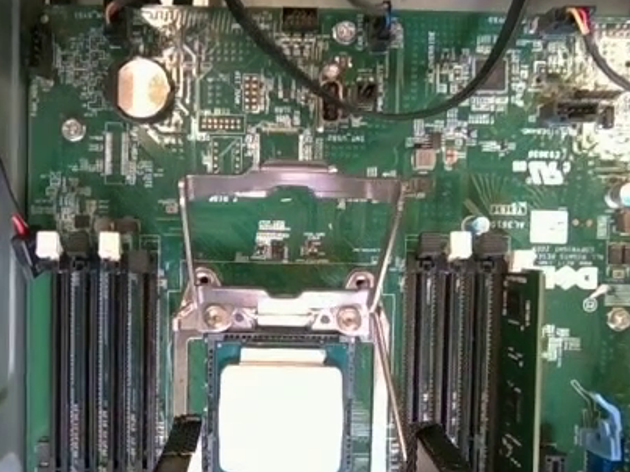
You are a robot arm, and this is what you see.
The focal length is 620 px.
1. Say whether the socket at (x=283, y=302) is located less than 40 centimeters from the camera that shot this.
yes
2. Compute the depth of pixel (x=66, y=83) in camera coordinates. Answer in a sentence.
It's about 21.0 centimeters away.
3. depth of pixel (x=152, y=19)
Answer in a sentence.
I'd estimate 21.3 centimeters.
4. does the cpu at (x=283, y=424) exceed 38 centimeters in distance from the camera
no
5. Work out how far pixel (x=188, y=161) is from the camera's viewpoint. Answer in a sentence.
It's 21.4 centimeters away.
